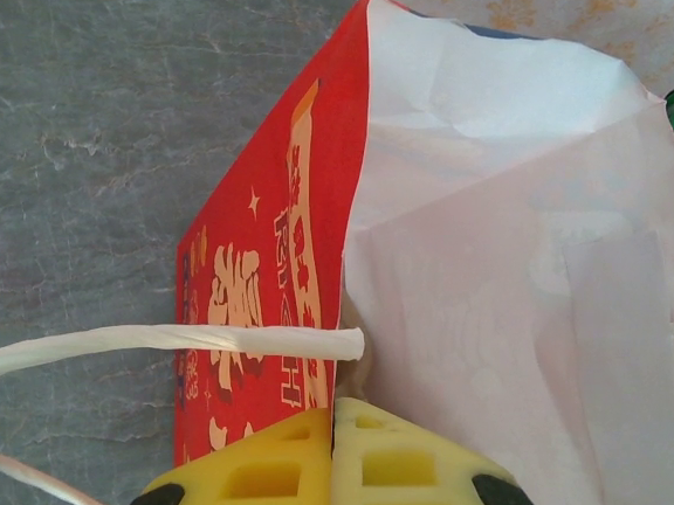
Operator: Which of these two is further from the camera: the spot at pixel (247, 465), the spot at pixel (48, 43)?
Robot: the spot at pixel (48, 43)
Operator: Let me know the depth of the spot at pixel (267, 29). (Unit: cm)
Robot: about 41.5 centimeters
Operator: Quick check: how far is the spot at pixel (267, 29) from the spot at pixel (545, 438)? (Unit: cm)
Robot: about 39.4 centimeters
Operator: Where along the depth axis is the spot at pixel (313, 395), counting from the camera? (Unit: cm)
Robot: about 7.0 centimeters
Operator: Distance of the spot at pixel (598, 463) from camera < 24 centimeters? Write 1 for yes and 0 for no.
Robot: 1
